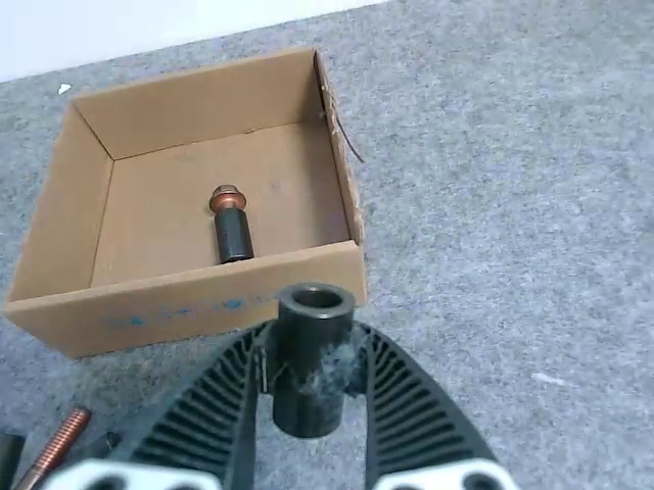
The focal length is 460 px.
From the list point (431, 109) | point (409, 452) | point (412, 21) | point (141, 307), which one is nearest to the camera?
point (409, 452)

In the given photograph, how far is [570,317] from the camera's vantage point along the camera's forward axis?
21.3cm

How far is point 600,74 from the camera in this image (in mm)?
307

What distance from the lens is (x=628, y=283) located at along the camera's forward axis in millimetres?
219

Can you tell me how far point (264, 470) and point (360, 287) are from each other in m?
0.09

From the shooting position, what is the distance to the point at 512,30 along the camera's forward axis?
0.35 m

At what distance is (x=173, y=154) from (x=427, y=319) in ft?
0.66

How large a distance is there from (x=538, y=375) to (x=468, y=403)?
0.03 metres

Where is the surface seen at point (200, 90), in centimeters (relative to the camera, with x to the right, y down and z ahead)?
(-8.5, -9.6, 28.5)

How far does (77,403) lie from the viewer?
0.22m

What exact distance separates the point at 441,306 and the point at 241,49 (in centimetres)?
28.1

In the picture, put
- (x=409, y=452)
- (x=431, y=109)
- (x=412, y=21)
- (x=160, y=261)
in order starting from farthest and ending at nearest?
(x=412, y=21) → (x=431, y=109) → (x=160, y=261) → (x=409, y=452)

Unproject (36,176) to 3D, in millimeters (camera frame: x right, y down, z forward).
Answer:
(-211, -48, 321)

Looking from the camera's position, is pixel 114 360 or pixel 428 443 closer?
pixel 428 443

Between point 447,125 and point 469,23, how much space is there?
118 mm

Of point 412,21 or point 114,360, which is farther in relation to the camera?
point 412,21

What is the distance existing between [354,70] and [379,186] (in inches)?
4.67

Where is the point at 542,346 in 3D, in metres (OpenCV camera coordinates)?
(0.091, 0.045, 0.207)

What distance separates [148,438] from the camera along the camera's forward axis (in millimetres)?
80

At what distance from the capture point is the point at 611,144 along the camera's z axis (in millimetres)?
270

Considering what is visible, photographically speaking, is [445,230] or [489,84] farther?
[489,84]

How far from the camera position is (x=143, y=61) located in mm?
390

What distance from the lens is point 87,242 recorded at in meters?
0.26
